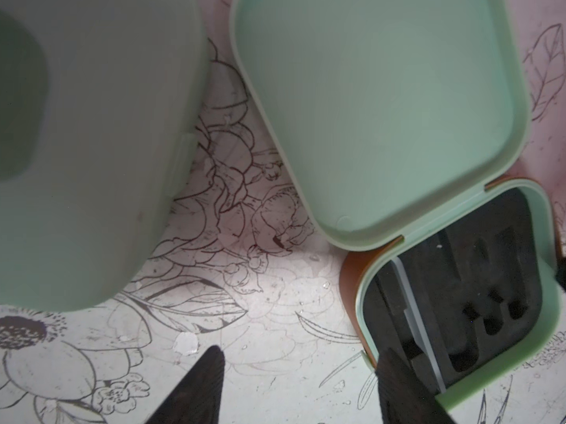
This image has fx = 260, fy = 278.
The depth at the surface at column 51, row 27 is 7.0 centimetres.
The depth at the surface at column 403, row 73 is 10.9 centimetres.
From the viewpoint of this photo, the surface at column 237, row 71 is 10.3 centimetres away.
In camera coordinates, the surface at column 325, row 72 has a depth of 10.6 centimetres.
In camera coordinates, the surface at column 425, row 226 has a depth of 11.6 centimetres.
